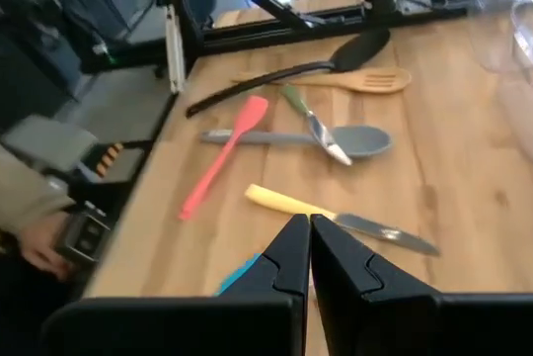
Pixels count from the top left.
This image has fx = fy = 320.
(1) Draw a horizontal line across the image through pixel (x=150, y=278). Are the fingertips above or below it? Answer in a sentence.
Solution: The fingertips appear above pixel (x=150, y=278) in the image.
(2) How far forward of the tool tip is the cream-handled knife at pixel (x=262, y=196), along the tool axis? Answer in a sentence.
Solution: The forward offset of the cream-handled knife at pixel (x=262, y=196) from the gripper's fingertips along the approach axis is 247 mm.
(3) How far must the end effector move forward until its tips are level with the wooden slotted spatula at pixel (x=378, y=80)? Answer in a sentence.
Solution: Only counting the approach direction, the wooden slotted spatula at pixel (x=378, y=80) is forward of the fingertip plane by 398 mm.
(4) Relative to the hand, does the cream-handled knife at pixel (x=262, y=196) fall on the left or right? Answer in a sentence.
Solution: Horizontally, the cream-handled knife at pixel (x=262, y=196) is offset from the gripper to the left.
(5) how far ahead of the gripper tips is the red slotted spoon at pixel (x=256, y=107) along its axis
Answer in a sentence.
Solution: Along where the gripper points, the separation between its tips and the red slotted spoon at pixel (x=256, y=107) is 368 mm.
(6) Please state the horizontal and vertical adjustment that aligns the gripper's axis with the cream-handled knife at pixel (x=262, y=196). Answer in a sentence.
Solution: The alignment correction needed for the cream-handled knife at pixel (x=262, y=196) in the gripper's own frame is 36 mm left and 99 mm down.
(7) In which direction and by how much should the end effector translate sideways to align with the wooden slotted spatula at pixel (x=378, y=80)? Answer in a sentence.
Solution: Relative to the jaws, the side-to-side position of the wooden slotted spatula at pixel (x=378, y=80) is 129 mm right.
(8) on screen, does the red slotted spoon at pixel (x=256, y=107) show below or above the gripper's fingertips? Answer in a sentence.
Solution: In the photo, the red slotted spoon at pixel (x=256, y=107) is above the gripper's fingertips.
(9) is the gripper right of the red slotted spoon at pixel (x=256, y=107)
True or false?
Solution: true
